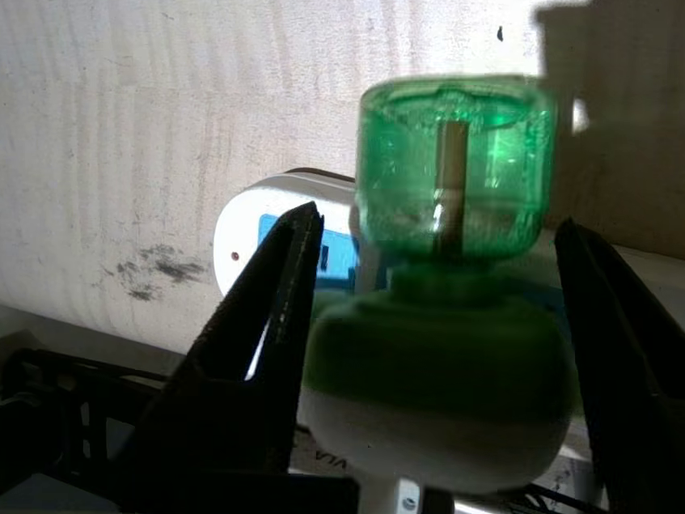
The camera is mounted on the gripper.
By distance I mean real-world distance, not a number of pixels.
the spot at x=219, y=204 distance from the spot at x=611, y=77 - 143 mm
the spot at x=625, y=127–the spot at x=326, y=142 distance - 94 mm
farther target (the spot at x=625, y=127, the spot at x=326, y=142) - The spot at x=326, y=142
